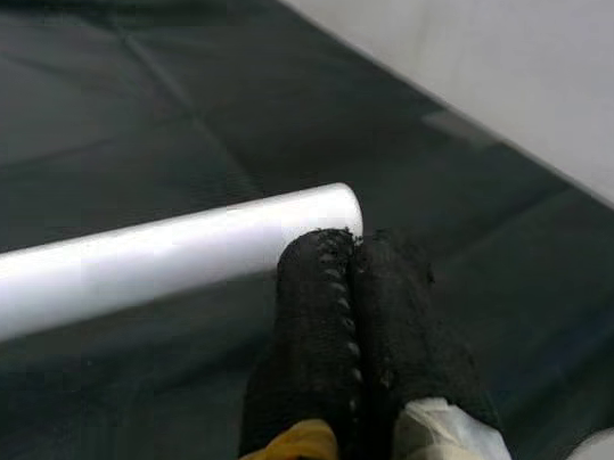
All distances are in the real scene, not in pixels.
line length the spot at pixel [361, 240] to the spot at pixel [24, 418]: 16.9 centimetres
line length the spot at pixel [29, 148] to the spot at pixel [510, 57]: 38.0 centimetres
line length the spot at pixel [307, 254] to the spot at pixel [542, 255]: 23.4 centimetres
